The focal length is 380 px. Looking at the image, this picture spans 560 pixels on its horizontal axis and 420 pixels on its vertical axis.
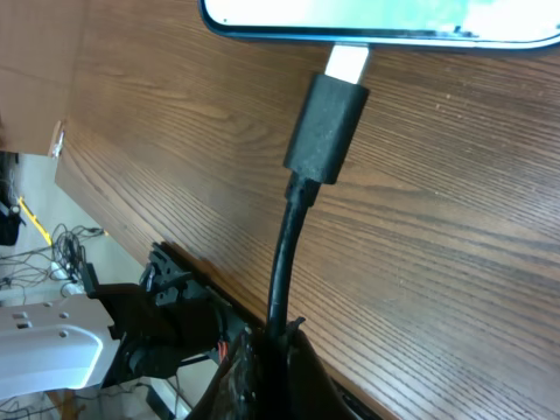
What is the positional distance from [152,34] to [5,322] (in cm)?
46.4

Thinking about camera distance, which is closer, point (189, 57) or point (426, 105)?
point (426, 105)

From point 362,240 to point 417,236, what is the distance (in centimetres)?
5.2

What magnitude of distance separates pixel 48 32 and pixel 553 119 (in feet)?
2.575

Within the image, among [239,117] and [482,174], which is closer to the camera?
[482,174]

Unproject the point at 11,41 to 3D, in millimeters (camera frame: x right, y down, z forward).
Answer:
(-461, -290, 644)

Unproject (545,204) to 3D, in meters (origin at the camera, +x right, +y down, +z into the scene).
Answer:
(0.192, -0.004, 0.269)

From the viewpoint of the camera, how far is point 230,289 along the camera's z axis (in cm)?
46.5

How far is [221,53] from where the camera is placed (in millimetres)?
480

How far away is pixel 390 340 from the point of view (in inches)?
13.38

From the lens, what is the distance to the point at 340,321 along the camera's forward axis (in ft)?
1.218

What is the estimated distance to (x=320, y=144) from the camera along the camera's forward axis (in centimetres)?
8.0

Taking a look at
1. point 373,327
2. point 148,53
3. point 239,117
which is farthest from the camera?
point 148,53

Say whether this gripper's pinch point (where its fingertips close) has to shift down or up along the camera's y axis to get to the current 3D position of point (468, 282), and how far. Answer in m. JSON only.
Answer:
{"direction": "down", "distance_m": 0.024}

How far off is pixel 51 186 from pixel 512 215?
9.832 feet

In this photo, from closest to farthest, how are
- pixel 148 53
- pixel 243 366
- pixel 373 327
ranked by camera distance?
pixel 243 366 → pixel 373 327 → pixel 148 53

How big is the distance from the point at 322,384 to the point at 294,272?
0.342 meters

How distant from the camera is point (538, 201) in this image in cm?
27.2

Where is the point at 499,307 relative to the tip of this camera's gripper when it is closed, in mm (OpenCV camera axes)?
(168, 40, 192)

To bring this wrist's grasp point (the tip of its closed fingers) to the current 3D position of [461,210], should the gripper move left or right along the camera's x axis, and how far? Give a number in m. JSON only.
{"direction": "right", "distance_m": 0.147}

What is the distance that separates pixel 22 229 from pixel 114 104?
2.968 meters

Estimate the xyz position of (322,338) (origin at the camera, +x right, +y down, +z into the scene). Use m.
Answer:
(0.043, 0.131, 0.384)

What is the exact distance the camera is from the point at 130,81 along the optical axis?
0.610 meters

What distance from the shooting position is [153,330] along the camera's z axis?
1.107ft

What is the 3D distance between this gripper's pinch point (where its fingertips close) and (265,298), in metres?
0.341

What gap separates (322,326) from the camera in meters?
0.384

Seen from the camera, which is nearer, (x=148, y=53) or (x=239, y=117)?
(x=239, y=117)
